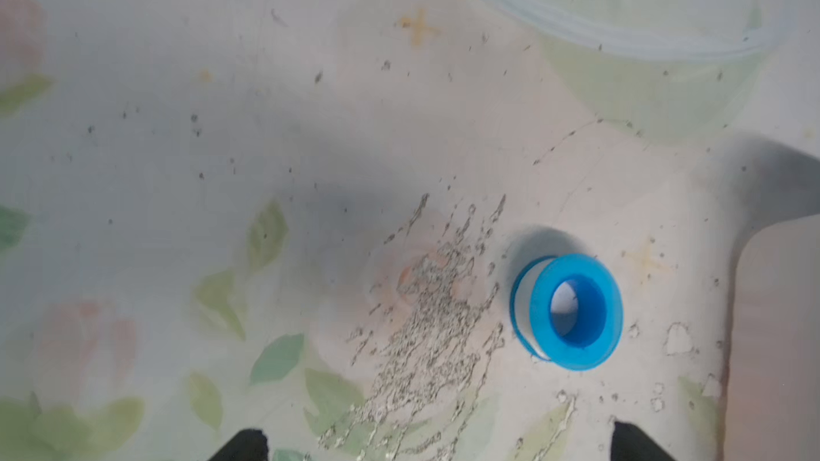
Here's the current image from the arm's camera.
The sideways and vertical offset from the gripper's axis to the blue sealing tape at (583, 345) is 7.5 centimeters right and 5.6 centimeters down.
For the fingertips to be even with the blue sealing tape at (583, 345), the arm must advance 8.4 centimeters.
